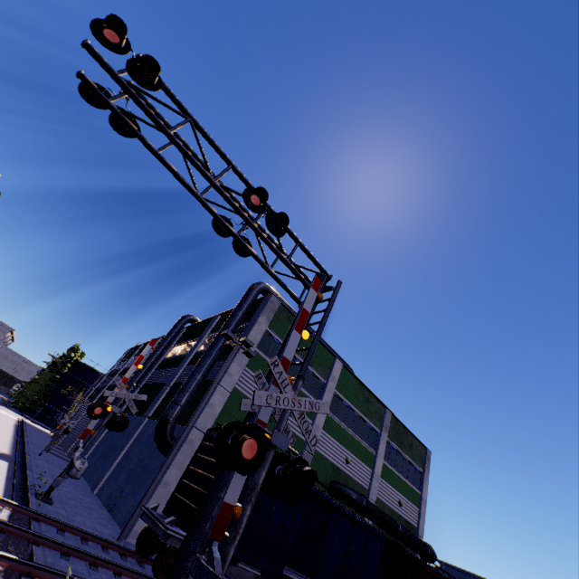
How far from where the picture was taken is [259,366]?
19.2 metres

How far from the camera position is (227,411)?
17.0 meters

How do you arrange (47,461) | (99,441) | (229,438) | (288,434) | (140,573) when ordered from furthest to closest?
(99,441), (47,461), (140,573), (288,434), (229,438)

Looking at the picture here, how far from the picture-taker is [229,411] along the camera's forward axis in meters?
17.1

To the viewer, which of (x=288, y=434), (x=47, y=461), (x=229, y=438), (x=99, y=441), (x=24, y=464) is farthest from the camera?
(x=99, y=441)

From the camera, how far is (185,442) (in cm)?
1488

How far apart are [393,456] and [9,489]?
2653 centimetres

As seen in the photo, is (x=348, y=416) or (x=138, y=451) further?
(x=348, y=416)

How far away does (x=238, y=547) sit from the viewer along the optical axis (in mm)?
10633

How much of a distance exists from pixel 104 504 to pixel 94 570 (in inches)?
418

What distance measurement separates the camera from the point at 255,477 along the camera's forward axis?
4.86 metres

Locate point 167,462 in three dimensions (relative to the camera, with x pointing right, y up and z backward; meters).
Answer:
(-5.65, -8.05, -13.45)

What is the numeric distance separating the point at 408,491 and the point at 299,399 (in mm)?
28536

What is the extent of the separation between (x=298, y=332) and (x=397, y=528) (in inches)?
962

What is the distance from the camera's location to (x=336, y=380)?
2352 centimetres

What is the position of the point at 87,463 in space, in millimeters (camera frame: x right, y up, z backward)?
(-8790, -7571, -12586)

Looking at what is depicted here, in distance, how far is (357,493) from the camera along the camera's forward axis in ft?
66.9

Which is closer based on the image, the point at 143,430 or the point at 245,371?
the point at 245,371

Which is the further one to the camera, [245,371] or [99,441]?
[99,441]

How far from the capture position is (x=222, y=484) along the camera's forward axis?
562 cm

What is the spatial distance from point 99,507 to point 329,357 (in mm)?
17046

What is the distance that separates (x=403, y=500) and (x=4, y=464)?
2881 centimetres

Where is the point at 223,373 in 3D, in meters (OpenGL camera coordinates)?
(-3.95, -5.04, -17.42)
